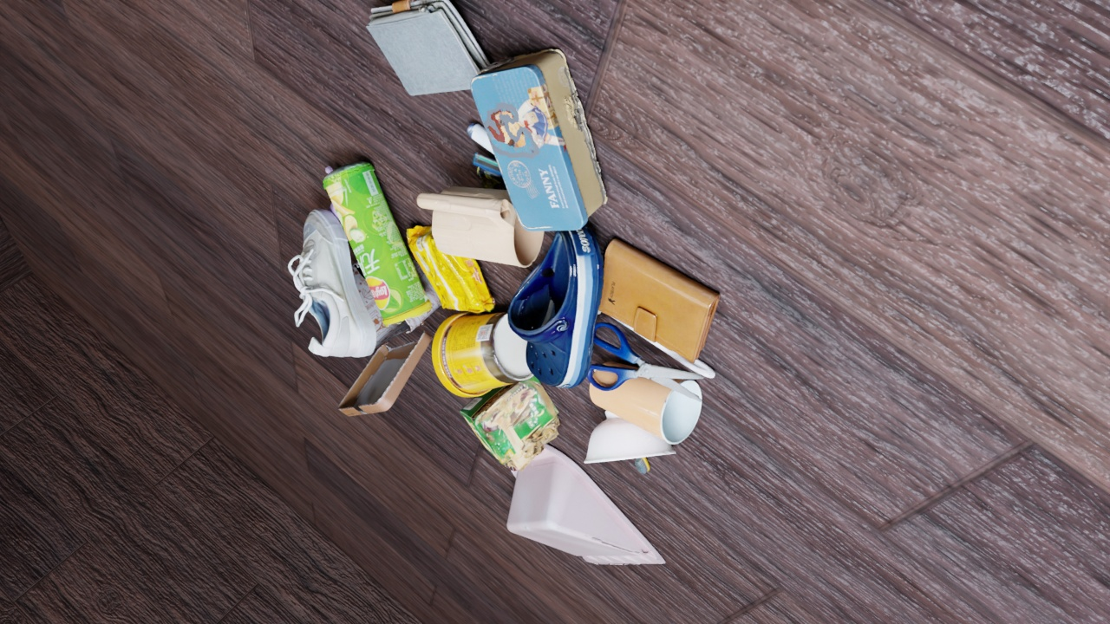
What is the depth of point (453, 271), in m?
1.05
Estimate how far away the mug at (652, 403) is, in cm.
95.9
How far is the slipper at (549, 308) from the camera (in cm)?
92.5
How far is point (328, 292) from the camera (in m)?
1.06
